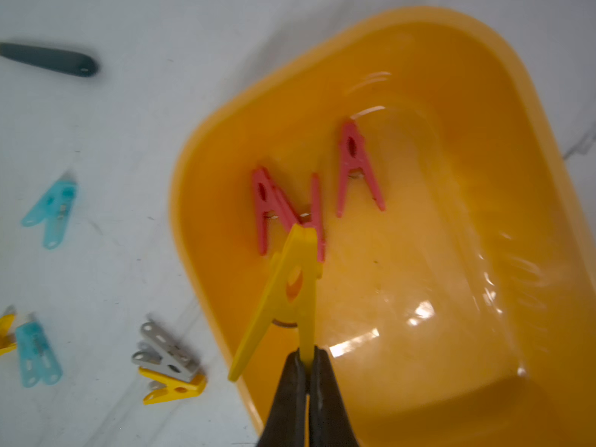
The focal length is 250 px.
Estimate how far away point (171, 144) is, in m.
0.193
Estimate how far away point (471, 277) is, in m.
0.165
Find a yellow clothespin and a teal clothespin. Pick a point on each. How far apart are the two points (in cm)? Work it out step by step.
Yellow clothespin: pixel (298, 296), depth ≈ 9.0 cm
Teal clothespin: pixel (51, 209), depth ≈ 21.4 cm
Difference in the image plane ≈ 21.7 cm
Depth difference = 21.4 − 9.0 = 12.4 cm
Straight-line distance = √(difference in the image plane² + depth difference²) = √(21.7² + 12.4²) = 25.0 cm
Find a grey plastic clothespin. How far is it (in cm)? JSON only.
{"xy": [164, 358], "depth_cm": 20.9}
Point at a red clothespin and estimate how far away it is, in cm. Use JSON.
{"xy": [353, 156], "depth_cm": 16.1}
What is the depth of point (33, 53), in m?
0.197
